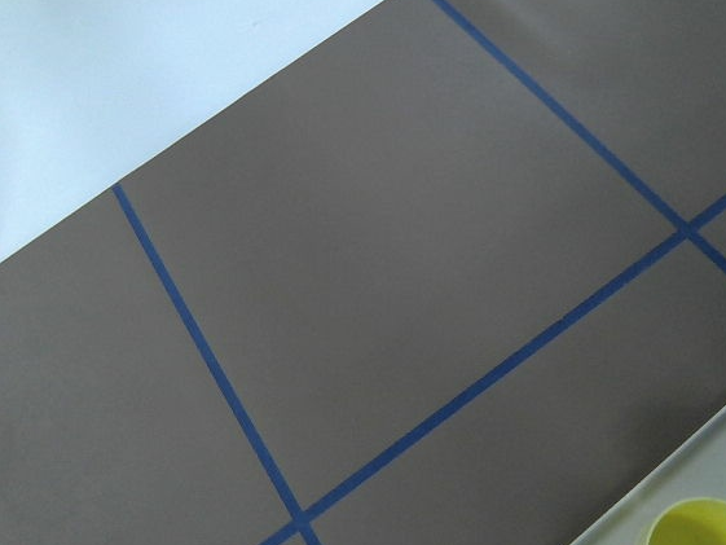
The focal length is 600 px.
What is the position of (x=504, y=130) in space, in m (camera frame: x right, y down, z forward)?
(0.136, -0.137, 0.579)

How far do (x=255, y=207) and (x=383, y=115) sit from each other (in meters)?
0.160

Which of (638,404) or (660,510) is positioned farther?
(638,404)

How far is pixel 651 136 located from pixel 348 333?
12.94 inches

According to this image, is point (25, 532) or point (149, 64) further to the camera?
point (149, 64)

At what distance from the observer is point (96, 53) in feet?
2.881

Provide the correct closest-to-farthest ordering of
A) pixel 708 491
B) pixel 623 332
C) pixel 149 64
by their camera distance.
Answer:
pixel 708 491 → pixel 623 332 → pixel 149 64

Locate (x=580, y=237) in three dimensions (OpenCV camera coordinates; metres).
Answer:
(0.190, -0.031, 0.523)

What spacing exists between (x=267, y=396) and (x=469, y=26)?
0.430 meters

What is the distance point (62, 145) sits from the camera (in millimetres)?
823

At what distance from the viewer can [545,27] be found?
0.614 meters

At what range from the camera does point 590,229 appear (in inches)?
20.63

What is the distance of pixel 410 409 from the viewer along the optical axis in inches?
19.54

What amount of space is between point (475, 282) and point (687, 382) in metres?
0.183

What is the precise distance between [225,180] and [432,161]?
0.696 ft

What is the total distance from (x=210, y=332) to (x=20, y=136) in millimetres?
505

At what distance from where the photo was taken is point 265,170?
61.5cm

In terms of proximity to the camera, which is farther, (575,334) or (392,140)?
(392,140)

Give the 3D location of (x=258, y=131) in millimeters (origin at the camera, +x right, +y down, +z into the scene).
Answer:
(-110, -148, 635)

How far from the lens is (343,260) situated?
56.0cm

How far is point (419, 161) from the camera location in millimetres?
584

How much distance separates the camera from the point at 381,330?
1.729ft

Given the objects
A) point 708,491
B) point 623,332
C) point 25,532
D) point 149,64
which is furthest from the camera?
point 149,64
